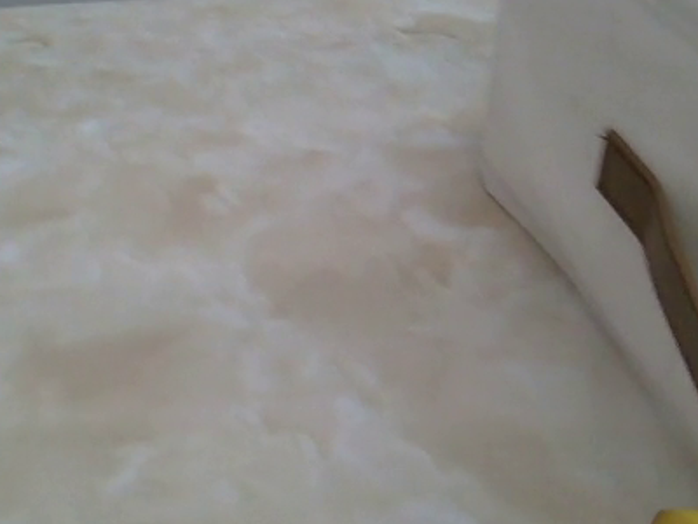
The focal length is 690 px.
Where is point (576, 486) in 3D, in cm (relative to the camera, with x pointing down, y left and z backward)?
(5.9, -6.0, -18.2)

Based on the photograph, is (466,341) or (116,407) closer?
(116,407)

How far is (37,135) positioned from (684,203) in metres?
0.26

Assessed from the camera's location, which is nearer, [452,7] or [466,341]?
[466,341]

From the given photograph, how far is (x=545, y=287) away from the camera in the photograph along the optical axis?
0.770ft

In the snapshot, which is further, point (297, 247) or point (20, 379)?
point (297, 247)

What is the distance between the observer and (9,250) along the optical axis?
0.798ft

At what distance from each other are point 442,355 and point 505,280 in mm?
41

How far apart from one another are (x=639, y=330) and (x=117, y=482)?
0.498ft

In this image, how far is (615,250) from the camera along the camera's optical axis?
203 mm

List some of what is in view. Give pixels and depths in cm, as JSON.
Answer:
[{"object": "brown strap handle", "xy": [693, 343], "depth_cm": 15.4}]

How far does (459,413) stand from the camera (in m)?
0.20

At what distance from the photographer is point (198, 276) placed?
23.5 cm

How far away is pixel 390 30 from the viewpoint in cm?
36.8

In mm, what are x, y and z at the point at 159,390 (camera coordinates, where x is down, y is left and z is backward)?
(38, 57, -201)

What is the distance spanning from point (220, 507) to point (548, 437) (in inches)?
3.61

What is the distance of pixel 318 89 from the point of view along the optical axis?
1.067ft

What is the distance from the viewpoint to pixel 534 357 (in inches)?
8.39
